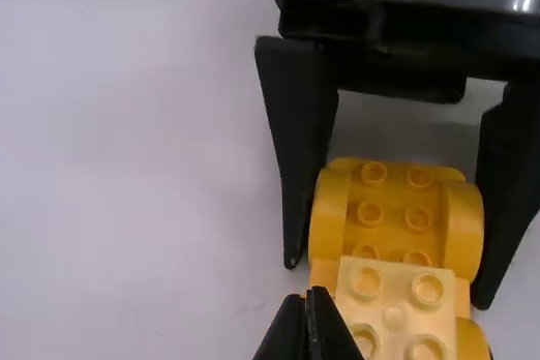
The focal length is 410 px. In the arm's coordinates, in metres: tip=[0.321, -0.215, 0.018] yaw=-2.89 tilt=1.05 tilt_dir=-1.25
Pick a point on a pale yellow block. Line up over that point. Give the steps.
Pale yellow block: pixel (399, 323)
Going straight down, the gripper lands at: (327, 351)
Offset right in the picture ≈ 0.023 m
Offset up in the picture ≈ -0.001 m
Picture right, in the arm's axes = (cos(yaw), sin(yaw)) = (cos(-2.89), sin(-2.89)) = (-0.969, -0.249)
Picture up, in the arm's axes = (-sin(yaw), cos(yaw)) = (0.249, -0.969)
Move = offset right × picture right + offset up × picture up = 0.023 × (-0.969, -0.249) + (-0.001) × (0.249, -0.969) = (-0.023, -0.005) m
Target = tip + move = (0.321, -0.215) + (-0.023, -0.005) = (0.298, -0.220) m
Length of the move = √((-0.023)² + (-0.005)²) = 0.024 m
Lined up before the move (within 0.02 m)? 0.024 ≥ 0.02, so no
